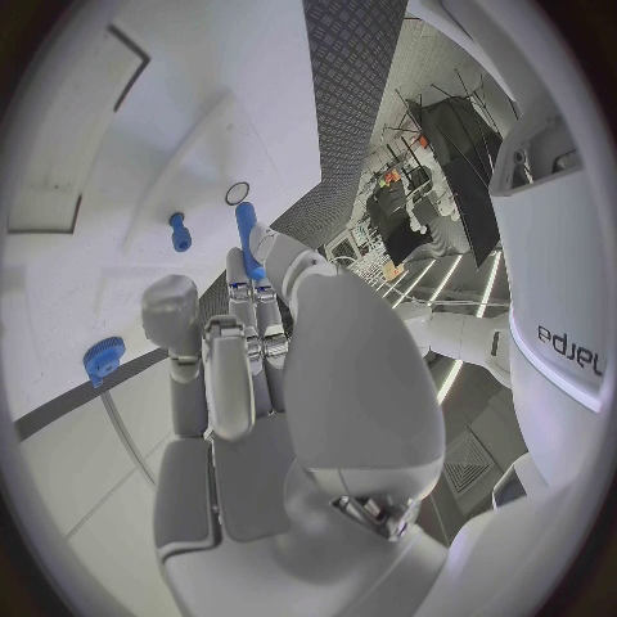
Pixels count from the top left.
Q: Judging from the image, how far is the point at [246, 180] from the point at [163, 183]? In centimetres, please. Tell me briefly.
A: About 6.4 cm apart.
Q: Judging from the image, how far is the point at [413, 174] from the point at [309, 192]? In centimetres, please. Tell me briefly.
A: About 226.4 cm apart.
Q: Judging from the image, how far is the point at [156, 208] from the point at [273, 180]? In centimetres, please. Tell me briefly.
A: About 10.1 cm apart.
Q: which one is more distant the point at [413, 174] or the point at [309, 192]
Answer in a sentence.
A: It's the point at [413, 174].
